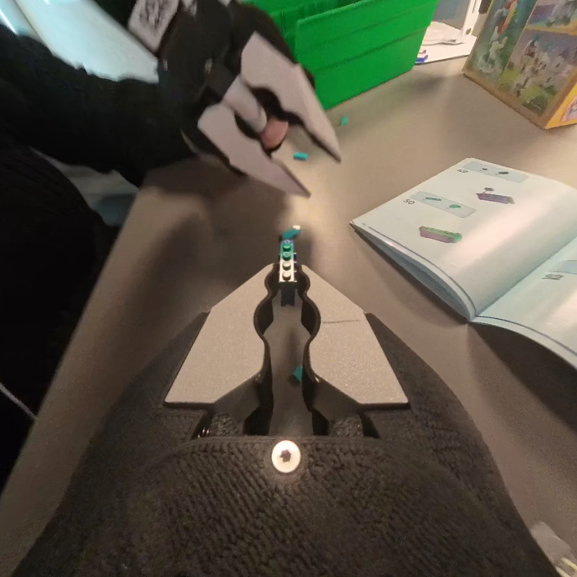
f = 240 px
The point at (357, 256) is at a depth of 21.0 centimeters.
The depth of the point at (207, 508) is 4.3 centimeters.
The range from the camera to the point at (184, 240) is 23.7 centimeters.
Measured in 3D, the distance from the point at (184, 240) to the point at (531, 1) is 48.3 centimeters.
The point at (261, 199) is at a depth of 26.2 centimeters.
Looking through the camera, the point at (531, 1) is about 28.2 centimeters away.
